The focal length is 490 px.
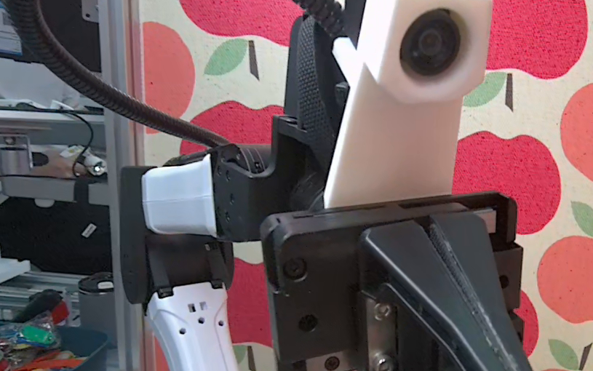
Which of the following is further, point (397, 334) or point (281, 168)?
point (281, 168)

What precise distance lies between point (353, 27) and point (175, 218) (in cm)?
29.0

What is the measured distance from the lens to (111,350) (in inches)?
37.90

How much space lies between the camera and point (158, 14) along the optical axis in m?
0.729

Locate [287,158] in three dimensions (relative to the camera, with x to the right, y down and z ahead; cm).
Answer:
(-0.2, -1.3, 29.2)

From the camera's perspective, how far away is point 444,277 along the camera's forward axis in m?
0.144

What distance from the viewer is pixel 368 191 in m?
0.185

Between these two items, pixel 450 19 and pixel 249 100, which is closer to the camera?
pixel 450 19

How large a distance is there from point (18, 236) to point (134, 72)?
812 mm

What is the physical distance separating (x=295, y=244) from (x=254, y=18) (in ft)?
1.903

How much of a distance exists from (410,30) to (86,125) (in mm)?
826

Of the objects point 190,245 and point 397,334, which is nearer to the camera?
point 397,334

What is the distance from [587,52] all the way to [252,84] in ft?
1.469

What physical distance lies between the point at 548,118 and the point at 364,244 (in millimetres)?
563

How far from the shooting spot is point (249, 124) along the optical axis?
0.722m

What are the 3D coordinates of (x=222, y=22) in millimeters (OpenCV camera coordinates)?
(-81, -192, 711)

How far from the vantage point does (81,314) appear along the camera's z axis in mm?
1006

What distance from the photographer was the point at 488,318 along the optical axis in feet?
0.422

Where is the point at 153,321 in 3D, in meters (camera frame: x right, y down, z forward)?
(-0.121, 0.118, 0.493)

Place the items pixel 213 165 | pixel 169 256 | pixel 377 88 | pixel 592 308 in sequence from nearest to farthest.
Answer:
pixel 377 88
pixel 213 165
pixel 169 256
pixel 592 308

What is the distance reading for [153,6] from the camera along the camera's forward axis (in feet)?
2.391

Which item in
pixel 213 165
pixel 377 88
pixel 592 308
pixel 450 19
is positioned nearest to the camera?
pixel 450 19

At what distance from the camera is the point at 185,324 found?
0.480 m
